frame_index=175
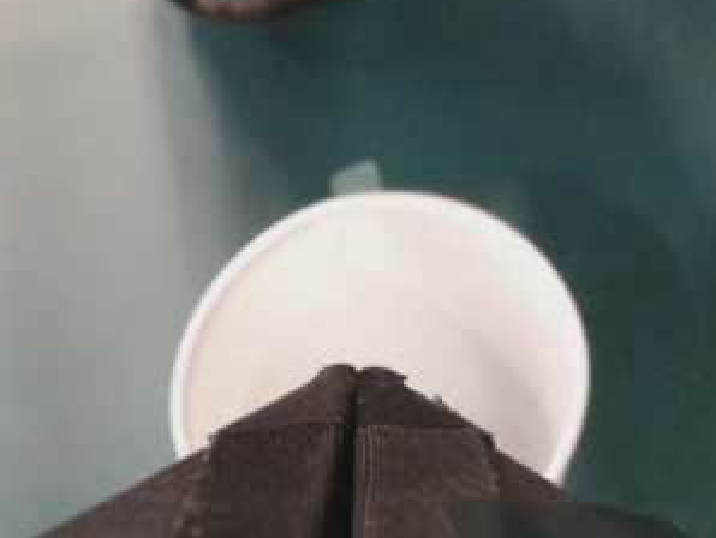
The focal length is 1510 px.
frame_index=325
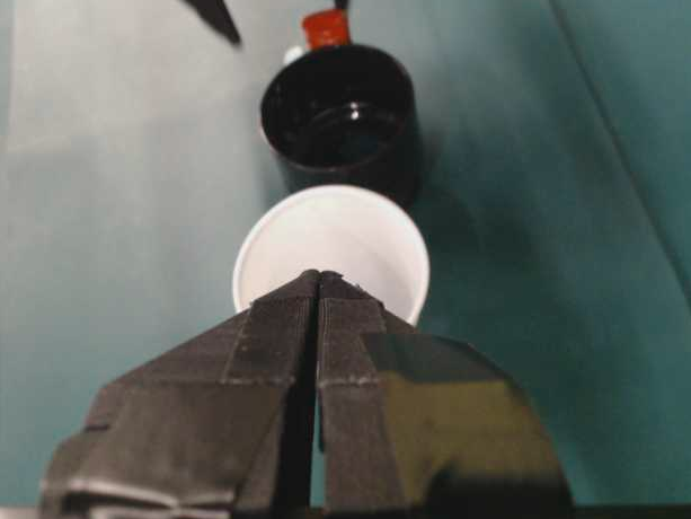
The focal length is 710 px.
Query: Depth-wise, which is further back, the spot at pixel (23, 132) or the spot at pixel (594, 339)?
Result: the spot at pixel (23, 132)
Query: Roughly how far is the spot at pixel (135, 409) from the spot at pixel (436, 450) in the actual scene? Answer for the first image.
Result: 27.9 cm
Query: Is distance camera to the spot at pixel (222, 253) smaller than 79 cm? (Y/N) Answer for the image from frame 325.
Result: Y
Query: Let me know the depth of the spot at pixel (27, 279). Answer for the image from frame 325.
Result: 39.7 cm
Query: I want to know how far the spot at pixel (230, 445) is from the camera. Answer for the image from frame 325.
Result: 5.9 cm
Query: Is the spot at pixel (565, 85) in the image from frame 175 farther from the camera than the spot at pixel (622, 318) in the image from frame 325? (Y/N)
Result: Y
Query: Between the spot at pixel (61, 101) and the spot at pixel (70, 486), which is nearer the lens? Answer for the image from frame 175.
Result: the spot at pixel (70, 486)
